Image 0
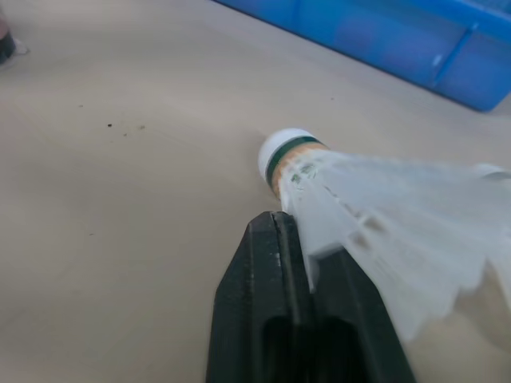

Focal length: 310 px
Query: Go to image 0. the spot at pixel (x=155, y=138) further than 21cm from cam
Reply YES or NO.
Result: NO
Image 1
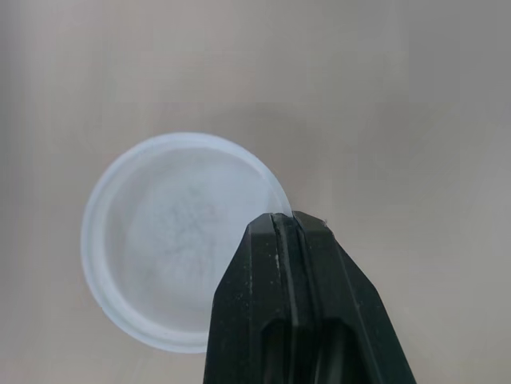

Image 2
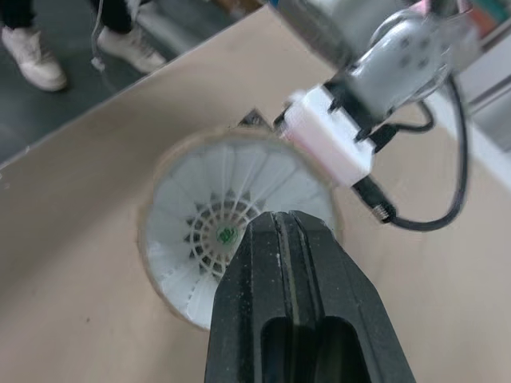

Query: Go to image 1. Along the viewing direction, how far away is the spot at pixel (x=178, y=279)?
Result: Approximately 10.7cm.
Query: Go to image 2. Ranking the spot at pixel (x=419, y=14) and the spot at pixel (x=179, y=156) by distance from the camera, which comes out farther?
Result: The spot at pixel (x=419, y=14) is further away.
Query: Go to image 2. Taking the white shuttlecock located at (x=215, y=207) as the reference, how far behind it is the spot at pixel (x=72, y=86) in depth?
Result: About 87.8cm.
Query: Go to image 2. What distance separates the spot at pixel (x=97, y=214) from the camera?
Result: 19.7cm.
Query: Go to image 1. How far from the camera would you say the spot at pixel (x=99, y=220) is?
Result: That's 10.4cm.
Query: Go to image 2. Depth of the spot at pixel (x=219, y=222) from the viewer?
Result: Close to 12.8cm.
